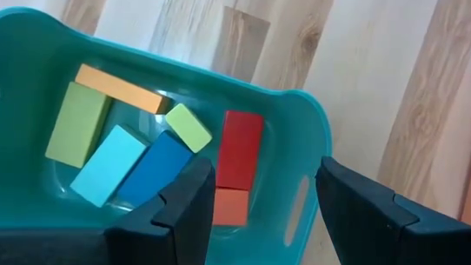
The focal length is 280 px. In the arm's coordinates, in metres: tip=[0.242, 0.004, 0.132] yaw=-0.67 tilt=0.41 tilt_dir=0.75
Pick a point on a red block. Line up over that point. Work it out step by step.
Red block: at (242, 128)
Spot straight below the gripper: (243, 156)
Offset right in the image ≈ -0.001 m
Offset up in the image ≈ 0.022 m
Image right, in the arm's axes = (cos(yaw), sin(yaw)) = (cos(-0.67), sin(-0.67)) = (0.784, -0.621)
Image up, in the arm's axes = (-sin(yaw), cos(yaw)) = (0.621, 0.784)
Move = offset right × image right + offset up × image up = -0.001 × (0.784, -0.621) + 0.022 × (0.621, 0.784) = (0.013, 0.018) m
New position = tip + move = (0.242, 0.004) + (0.013, 0.018) = (0.255, 0.022) m
Distance to move = √(0.013² + 0.018²) = 0.022 m
Lined up already (within 0.02 m)? 0.022 ≥ 0.02, so no
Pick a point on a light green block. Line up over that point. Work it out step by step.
Light green block: at (84, 107)
Spot straight below the gripper: (243, 156)
Offset right in the image ≈ -0.121 m
Offset up in the image ≈ 0.038 m
Image right, in the arm's axes = (cos(yaw), sin(yaw)) = (cos(-0.67), sin(-0.67)) = (0.784, -0.621)
Image up, in the arm's axes = (-sin(yaw), cos(yaw)) = (0.621, 0.784)
Move = offset right × image right + offset up × image up = -0.121 × (0.784, -0.621) + 0.038 × (0.621, 0.784) = (-0.071, 0.105) m
New position = tip + move = (0.242, 0.004) + (-0.071, 0.105) = (0.171, 0.109) m
Distance to move = √((-0.071)² + 0.105²) = 0.127 m
Lined up already (within 0.02 m)? 0.127 ≥ 0.02, so no
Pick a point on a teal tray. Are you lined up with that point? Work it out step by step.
Teal tray: at (23, 55)
Spot straight below the gripper: (243, 156)
Offset right in the image ≈ -0.140 m
Offset up in the image ≈ 0.066 m
Image right, in the arm's axes = (cos(yaw), sin(yaw)) = (cos(-0.67), sin(-0.67)) = (0.784, -0.621)
Image up, in the arm's axes = (-sin(yaw), cos(yaw)) = (0.621, 0.784)
Move = offset right × image right + offset up × image up = -0.140 × (0.784, -0.621) + 0.066 × (0.621, 0.784) = (-0.069, 0.139) m
New position = tip + move = (0.242, 0.004) + (-0.069, 0.139) = (0.173, 0.143) m
Distance to move = √((-0.069)² + 0.139²) = 0.155 m
Lined up (within 0.02 m)? 0.155 ≥ 0.02, so no
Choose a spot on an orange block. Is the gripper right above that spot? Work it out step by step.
Orange block: at (231, 198)
Spot straight below the gripper: (243, 156)
Offset right in the image ≈ -0.010 m
Offset up in the image ≈ -0.032 m
Image right, in the arm's axes = (cos(yaw), sin(yaw)) = (cos(-0.67), sin(-0.67)) = (0.784, -0.621)
Image up, in the arm's axes = (-sin(yaw), cos(yaw)) = (0.621, 0.784)
Move = offset right × image right + offset up × image up = -0.010 × (0.784, -0.621) + (-0.032) × (0.621, 0.784) = (-0.028, -0.019) m
New position = tip + move = (0.242, 0.004) + (-0.028, -0.019) = (0.214, -0.015) m
Distance to move = √((-0.028)² + (-0.019)²) = 0.034 m
Lined up (within 0.02 m)? 0.034 ≥ 0.02, so no
